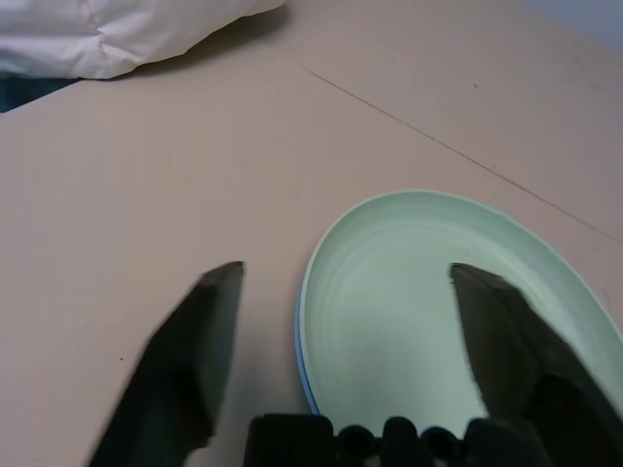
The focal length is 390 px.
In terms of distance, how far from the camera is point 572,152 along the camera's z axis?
0.413 metres

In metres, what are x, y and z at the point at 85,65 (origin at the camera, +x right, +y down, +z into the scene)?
(-0.180, -0.135, 0.292)

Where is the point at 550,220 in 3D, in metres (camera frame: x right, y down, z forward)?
(0.204, -0.015, 0.327)

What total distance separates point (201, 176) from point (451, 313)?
0.623ft

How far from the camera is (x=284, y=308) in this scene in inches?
8.60

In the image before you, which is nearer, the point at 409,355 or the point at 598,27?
the point at 409,355

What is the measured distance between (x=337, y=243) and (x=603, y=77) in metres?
0.606

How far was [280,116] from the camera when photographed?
0.332 metres

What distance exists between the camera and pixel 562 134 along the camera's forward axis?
1.419ft

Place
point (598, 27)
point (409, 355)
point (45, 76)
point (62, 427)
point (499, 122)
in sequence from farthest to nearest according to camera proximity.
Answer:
point (598, 27) > point (499, 122) > point (45, 76) > point (409, 355) > point (62, 427)

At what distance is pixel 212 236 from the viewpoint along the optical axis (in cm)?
23.8

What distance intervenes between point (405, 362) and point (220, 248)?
127 mm

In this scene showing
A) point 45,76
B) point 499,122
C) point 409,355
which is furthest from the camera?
point 499,122

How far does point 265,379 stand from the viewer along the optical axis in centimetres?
19.2

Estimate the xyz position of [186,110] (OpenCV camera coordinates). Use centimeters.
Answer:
(-10.5, -10.4, 30.9)

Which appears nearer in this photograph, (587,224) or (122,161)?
(122,161)

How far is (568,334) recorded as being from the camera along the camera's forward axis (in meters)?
0.229

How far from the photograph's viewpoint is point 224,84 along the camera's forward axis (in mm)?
343

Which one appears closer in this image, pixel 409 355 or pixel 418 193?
pixel 409 355

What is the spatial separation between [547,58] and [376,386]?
2.001ft

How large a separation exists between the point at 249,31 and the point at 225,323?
1.328ft

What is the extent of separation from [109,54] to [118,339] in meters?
0.234

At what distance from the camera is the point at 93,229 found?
0.222m
